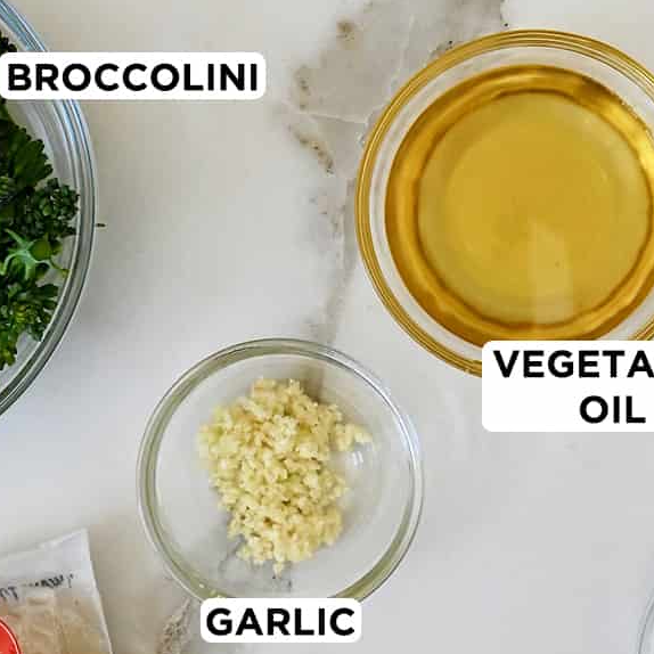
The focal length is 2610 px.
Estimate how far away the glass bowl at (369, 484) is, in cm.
67.2
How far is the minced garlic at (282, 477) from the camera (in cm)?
66.3
